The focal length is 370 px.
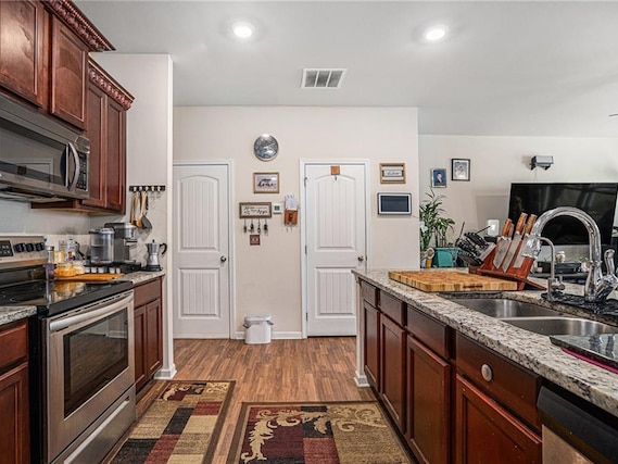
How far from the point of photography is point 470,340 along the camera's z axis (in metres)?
1.24

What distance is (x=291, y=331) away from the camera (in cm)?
419

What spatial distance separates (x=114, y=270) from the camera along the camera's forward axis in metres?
2.61

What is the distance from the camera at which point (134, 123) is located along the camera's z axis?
120 inches

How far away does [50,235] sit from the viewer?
249cm

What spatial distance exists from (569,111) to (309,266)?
3652 millimetres

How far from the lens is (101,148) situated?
2.66 m

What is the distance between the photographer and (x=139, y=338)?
2466mm

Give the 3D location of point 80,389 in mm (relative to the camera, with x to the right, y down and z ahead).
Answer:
(-1048, 723, 1640)

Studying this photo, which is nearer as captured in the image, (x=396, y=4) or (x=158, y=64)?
(x=396, y=4)

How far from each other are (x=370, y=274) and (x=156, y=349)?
5.74 feet

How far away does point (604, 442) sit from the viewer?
662mm

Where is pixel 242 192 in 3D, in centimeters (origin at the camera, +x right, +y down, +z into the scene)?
(-76, -45, 416)

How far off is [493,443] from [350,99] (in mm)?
3613

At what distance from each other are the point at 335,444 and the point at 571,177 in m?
5.49

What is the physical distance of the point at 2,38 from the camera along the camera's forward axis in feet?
5.02

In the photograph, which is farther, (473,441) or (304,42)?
(304,42)

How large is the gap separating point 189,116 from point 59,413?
3.41m

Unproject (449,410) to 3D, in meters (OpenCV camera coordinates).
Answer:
(0.52, 0.66, 1.38)

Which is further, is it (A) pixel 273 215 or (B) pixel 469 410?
(A) pixel 273 215

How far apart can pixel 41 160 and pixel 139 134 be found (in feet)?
4.34

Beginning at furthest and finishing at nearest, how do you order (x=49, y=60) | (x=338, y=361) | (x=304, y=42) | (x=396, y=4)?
(x=338, y=361), (x=304, y=42), (x=396, y=4), (x=49, y=60)

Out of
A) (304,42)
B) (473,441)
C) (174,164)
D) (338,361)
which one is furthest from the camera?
(174,164)
